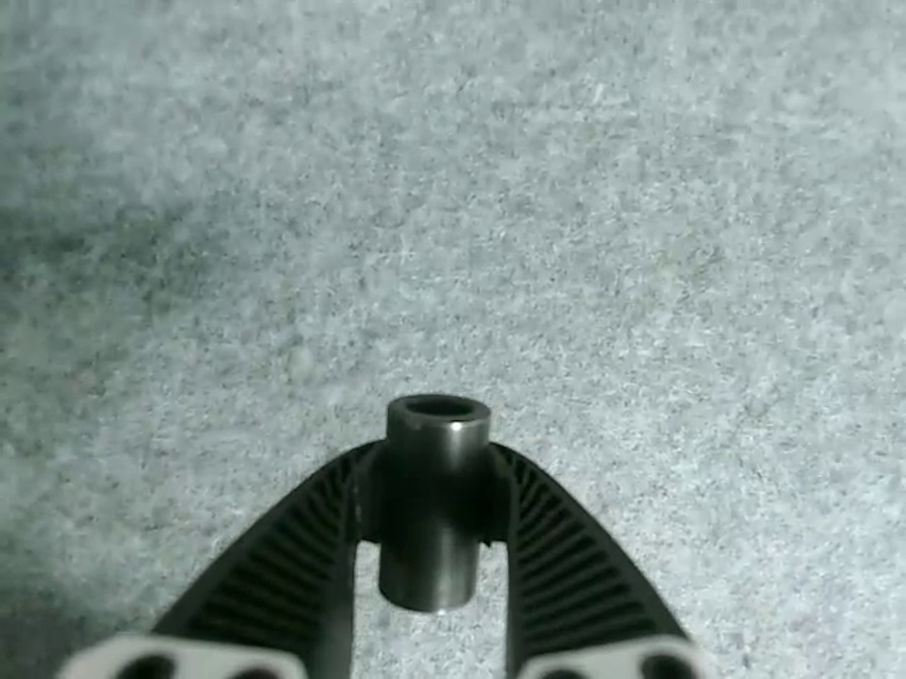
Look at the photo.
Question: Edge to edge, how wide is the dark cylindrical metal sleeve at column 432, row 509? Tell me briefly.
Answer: For the dark cylindrical metal sleeve at column 432, row 509, the width is 0.018m.

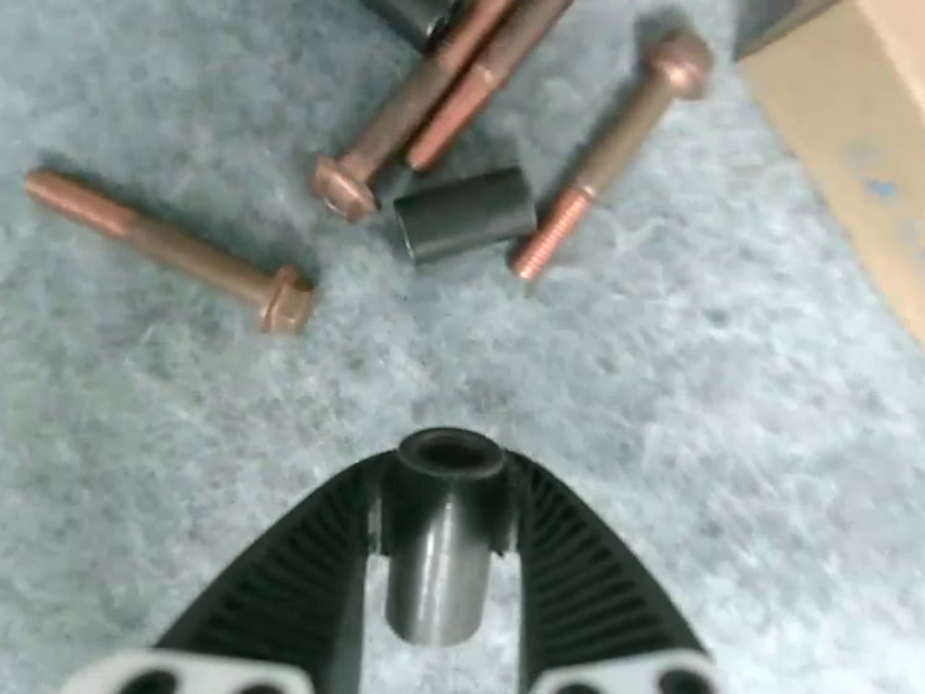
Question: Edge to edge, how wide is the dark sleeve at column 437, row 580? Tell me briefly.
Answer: For the dark sleeve at column 437, row 580, the width is 0.021m.

